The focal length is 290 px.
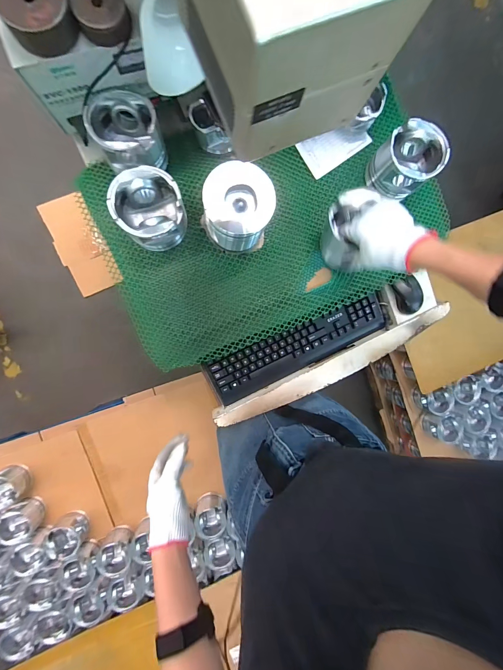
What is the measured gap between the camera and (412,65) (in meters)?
1.407

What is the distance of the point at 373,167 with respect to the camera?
57.1 cm

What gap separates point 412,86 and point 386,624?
6.982 ft

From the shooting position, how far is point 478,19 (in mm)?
1435

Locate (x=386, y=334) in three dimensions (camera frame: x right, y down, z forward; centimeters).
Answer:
(33.2, -0.2, 70.4)

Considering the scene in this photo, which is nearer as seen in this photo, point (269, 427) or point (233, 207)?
point (233, 207)

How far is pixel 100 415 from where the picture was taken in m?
1.047

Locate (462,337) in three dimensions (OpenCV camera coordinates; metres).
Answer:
(0.791, 0.011, 1.069)

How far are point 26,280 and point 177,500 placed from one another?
1333 mm

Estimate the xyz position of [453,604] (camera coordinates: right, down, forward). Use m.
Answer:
(0.117, 0.156, 0.165)

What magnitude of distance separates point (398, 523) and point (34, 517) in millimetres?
1234

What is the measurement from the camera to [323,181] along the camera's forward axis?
591 mm

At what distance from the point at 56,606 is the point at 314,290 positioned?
1.322 meters

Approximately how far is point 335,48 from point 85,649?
164.3 cm

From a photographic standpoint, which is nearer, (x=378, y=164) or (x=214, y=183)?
(x=214, y=183)

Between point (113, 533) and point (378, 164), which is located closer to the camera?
point (378, 164)

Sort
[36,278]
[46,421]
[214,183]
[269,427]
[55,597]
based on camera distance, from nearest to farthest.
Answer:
[214,183], [269,427], [55,597], [36,278], [46,421]

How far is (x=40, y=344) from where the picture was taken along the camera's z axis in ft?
4.399

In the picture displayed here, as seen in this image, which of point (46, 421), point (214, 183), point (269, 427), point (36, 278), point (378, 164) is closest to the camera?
point (214, 183)

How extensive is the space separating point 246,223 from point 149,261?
20.7 centimetres

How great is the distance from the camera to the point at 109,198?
1.457ft

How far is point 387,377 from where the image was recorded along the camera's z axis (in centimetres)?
126.1

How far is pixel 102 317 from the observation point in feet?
4.997
